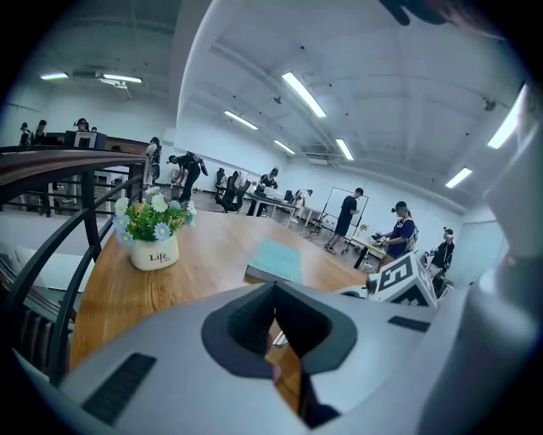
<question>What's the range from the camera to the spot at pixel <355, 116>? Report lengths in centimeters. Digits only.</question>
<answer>251.8</answer>
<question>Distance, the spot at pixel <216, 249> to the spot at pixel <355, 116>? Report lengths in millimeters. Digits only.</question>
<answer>4278</answer>
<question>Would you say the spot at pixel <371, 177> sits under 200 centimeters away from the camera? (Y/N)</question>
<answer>N</answer>
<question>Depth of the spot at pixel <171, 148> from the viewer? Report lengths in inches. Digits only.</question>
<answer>140.8</answer>
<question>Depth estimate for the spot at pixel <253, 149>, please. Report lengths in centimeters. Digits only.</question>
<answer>540.8</answer>
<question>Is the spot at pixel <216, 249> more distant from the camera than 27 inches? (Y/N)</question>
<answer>N</answer>
